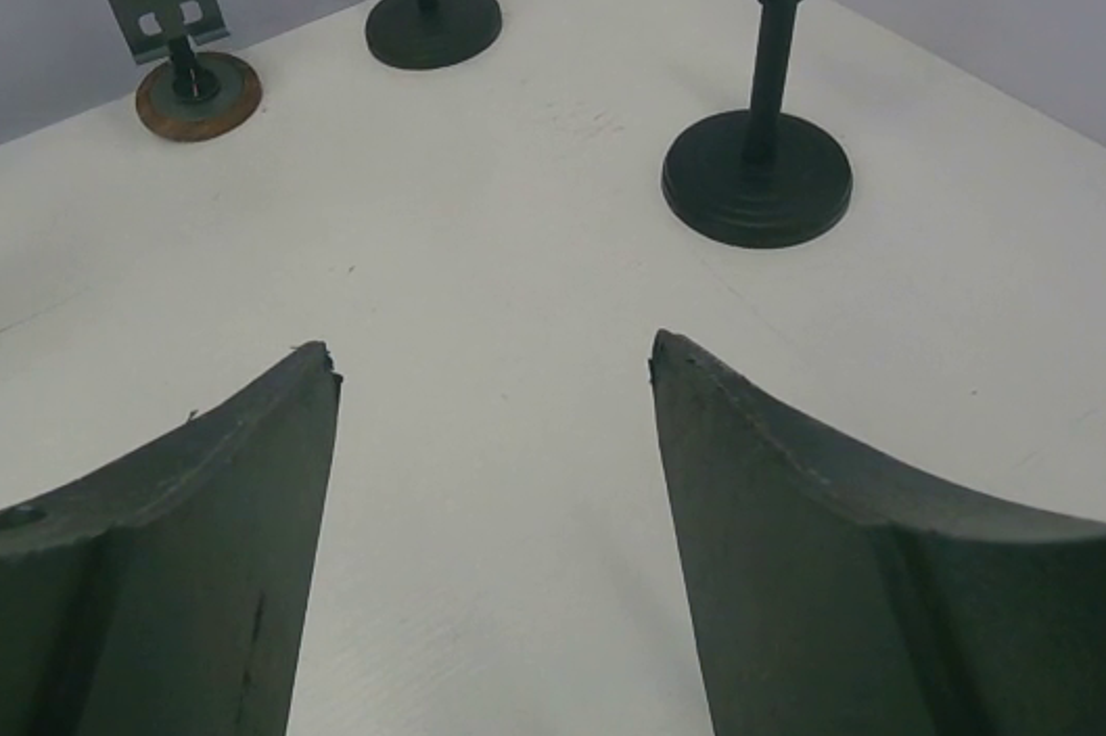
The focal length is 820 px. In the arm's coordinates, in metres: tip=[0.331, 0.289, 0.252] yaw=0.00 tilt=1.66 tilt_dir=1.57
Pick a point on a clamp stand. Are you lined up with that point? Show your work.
Clamp stand: pixel (753, 178)
Spot straight below the gripper: (565, 727)
Gap right in the picture: about 0.128 m
Gap up in the picture: about 0.285 m
Picture right, in the arm's axes = (cos(yaw), sin(yaw)) = (cos(0.00), sin(0.00)) = (1.000, 0.000)
Picture up, in the arm's axes = (-sin(yaw), cos(yaw)) = (0.000, 1.000)
Move = gap right * picture right + gap up * picture up = 0.128 * (1.000, 0.000) + 0.285 * (0.000, 1.000) = (0.128, 0.285) m
Goal = tip + move = (0.331, 0.289) + (0.128, 0.285) = (0.459, 0.574) m
Length of the move = sqrt(0.128^2 + 0.285^2) = 0.312 m
Lined up (within 0.02 m)? 0.312 >= 0.02, so no
